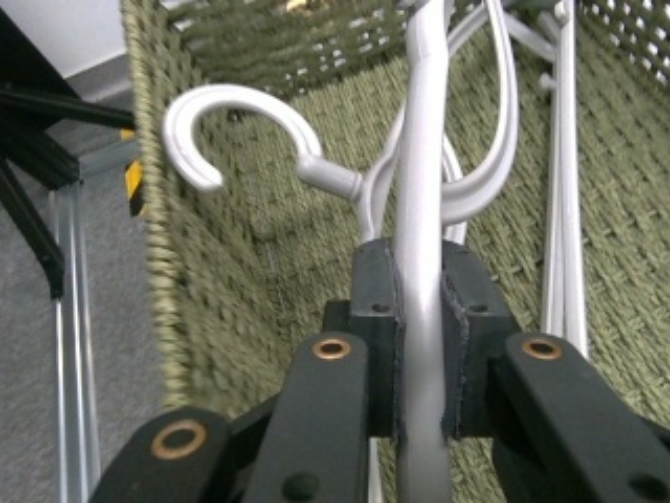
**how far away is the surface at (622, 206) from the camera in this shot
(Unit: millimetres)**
227 mm

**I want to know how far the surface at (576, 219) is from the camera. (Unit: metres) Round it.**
0.22 m

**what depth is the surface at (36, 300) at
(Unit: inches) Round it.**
44 in

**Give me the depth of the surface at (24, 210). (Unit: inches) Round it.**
42 in

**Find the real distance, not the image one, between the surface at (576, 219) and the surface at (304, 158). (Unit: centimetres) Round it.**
14 cm

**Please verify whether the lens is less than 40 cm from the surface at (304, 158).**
yes

